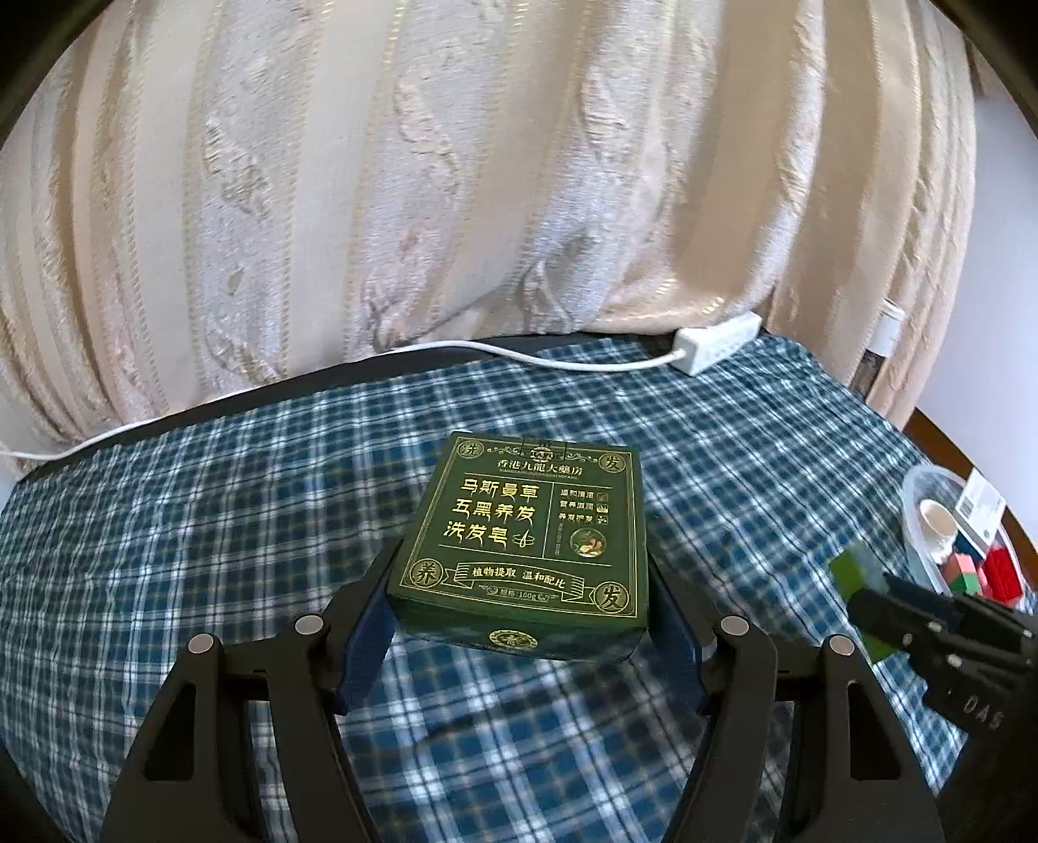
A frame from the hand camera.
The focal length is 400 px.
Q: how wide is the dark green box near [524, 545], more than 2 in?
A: yes
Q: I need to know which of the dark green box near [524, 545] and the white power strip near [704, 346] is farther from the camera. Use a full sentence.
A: Measured from the camera, the farther of the dark green box near [524, 545] and the white power strip near [704, 346] is the white power strip.
